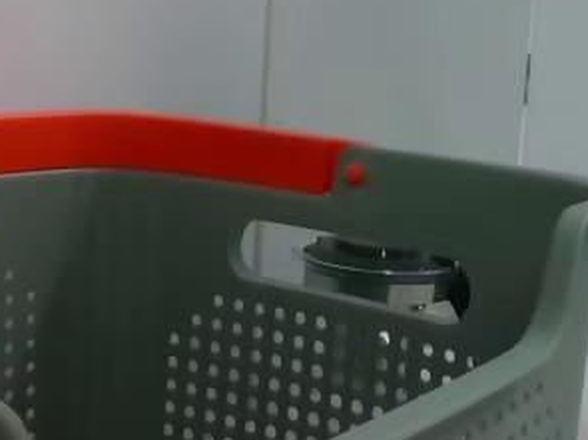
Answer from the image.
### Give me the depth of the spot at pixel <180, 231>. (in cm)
52.1cm

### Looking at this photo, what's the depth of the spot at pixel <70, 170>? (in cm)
51.6cm

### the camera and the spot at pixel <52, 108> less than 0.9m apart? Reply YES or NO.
YES

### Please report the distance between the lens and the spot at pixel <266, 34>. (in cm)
68.1cm

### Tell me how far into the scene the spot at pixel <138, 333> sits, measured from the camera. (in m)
0.530m

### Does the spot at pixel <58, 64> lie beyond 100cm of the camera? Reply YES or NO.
NO

